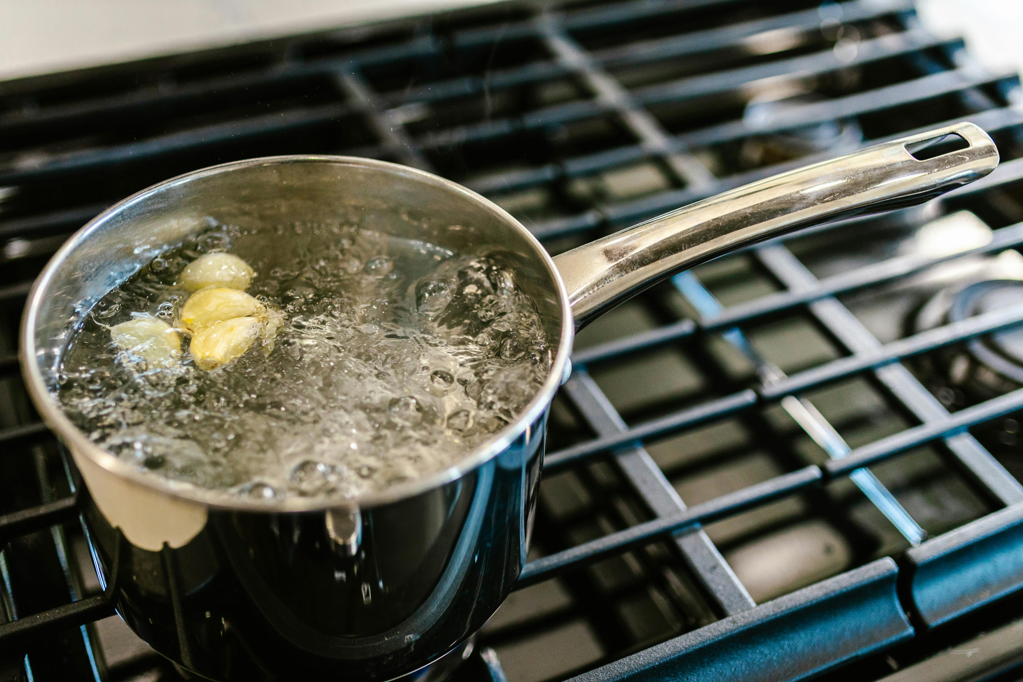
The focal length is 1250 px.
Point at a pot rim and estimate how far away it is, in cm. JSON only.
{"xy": [282, 504], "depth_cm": 31.9}
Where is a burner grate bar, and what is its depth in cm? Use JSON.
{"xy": [584, 383], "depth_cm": 49.6}
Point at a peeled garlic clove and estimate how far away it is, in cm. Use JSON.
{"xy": [217, 307], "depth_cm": 41.2}
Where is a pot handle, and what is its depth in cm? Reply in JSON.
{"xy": [775, 212], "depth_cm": 41.7}
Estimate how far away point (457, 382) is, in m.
0.409
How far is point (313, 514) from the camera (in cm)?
32.1
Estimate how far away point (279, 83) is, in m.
0.600
